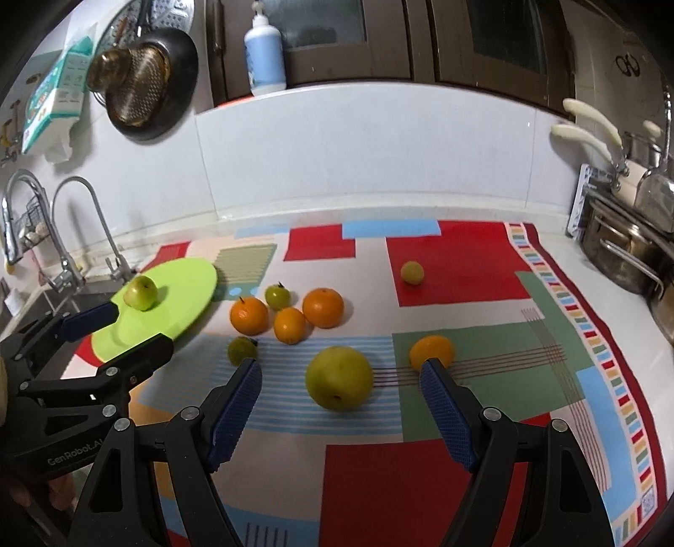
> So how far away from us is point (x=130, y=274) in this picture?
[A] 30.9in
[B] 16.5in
[B]
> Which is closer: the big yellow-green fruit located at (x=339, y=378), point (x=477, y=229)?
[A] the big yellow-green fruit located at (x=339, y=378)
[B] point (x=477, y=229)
[A]
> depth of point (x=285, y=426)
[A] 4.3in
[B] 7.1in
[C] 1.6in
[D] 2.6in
[B]
